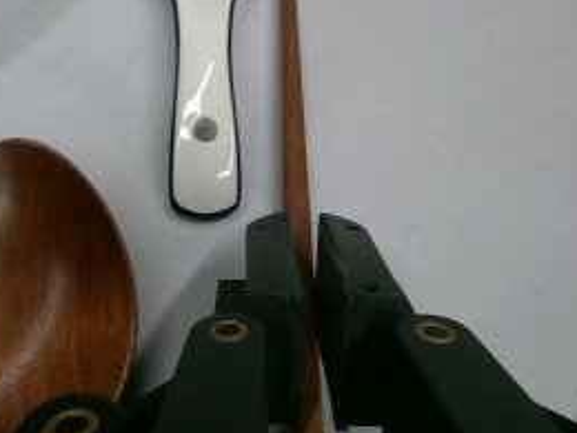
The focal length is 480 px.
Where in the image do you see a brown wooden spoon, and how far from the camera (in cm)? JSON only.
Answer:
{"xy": [16, 291], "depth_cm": 9.1}

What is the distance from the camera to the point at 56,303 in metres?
0.092

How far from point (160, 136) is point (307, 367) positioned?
74mm

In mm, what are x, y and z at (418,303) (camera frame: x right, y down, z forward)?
(31, 21, 116)

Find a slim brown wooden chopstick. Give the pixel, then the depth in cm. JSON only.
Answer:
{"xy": [296, 125], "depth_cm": 13.2}

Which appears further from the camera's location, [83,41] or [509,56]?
[509,56]

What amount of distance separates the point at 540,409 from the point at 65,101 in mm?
127

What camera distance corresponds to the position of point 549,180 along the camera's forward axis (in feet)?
0.458

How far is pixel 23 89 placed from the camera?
12.8 cm

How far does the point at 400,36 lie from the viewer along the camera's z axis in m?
0.159

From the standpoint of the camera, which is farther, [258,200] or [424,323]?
[258,200]

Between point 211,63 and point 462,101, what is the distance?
77 mm

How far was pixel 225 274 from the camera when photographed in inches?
4.42

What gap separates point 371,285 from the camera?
3.10 inches

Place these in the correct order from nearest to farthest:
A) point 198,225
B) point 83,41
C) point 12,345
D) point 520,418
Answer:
1. point 520,418
2. point 12,345
3. point 198,225
4. point 83,41

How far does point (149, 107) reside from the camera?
13.1 centimetres

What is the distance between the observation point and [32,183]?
0.097m

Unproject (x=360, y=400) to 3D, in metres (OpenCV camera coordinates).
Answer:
(0.011, 0.030, 0.077)

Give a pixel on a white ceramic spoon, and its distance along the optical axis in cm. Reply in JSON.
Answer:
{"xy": [200, 125], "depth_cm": 11.9}

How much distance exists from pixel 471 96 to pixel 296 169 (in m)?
0.065
